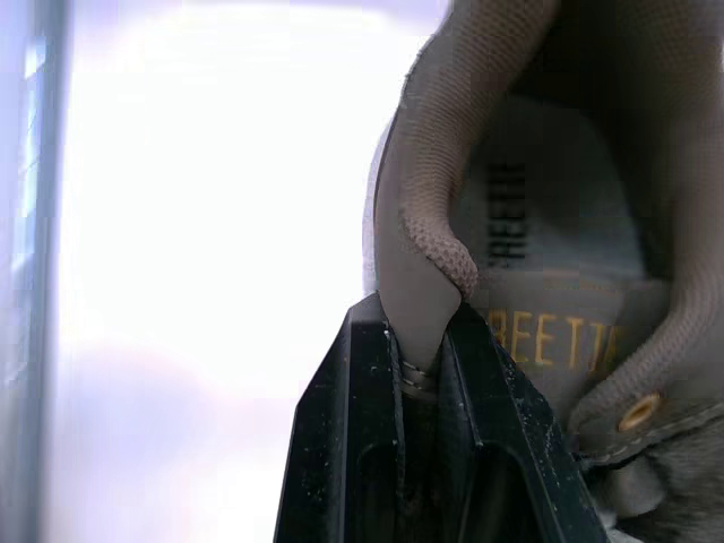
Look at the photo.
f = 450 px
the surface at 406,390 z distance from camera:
7.2 centimetres.
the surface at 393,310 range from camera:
7.3 centimetres.
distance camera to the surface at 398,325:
7.3 centimetres.
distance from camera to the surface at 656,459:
8.1 centimetres.
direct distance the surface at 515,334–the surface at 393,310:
3.2 centimetres.
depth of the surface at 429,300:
7.2 centimetres.
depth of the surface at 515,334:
9.1 centimetres.
